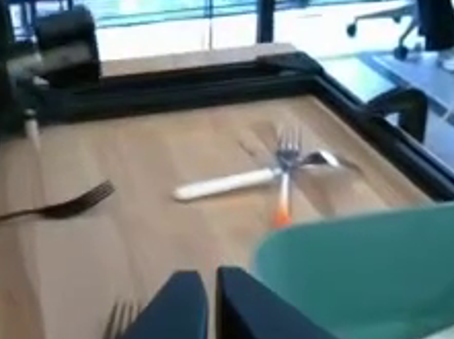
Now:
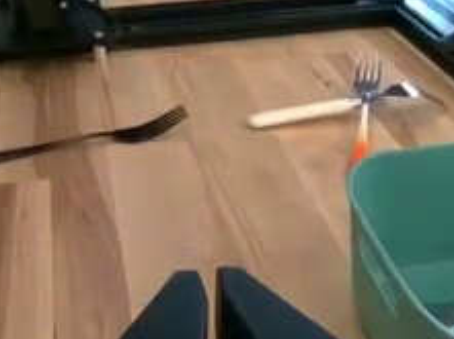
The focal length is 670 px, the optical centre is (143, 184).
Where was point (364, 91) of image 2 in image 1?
[285, 160]
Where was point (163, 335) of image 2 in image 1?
on the gripper
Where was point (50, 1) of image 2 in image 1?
out of view
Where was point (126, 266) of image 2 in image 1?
out of view
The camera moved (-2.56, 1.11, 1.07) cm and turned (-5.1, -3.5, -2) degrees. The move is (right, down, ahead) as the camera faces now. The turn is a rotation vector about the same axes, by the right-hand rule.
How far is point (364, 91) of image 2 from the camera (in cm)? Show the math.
In image 1: (285, 160)
Lens distortion: small
Corrected for the turn = (285, 160) rotated by (5.1, 3.5, 2) degrees = (331, 105)
Shift in x = 331 - 364 = -33 px
Pixels from centre = 331 - 143 = 188 px
Depth = (focal length * move right - pixels from centre * move ahead) / shift = (670 * (-2.56) - 188 * 1.07) / (-33) = (-1715.2 - 201.16) / (-33) = -1916.36 / (-33) = 58.1 cm
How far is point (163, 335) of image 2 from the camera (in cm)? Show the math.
In image 1: it moves with the camera, so can't triangulate
Depth ~ 7.8 cm
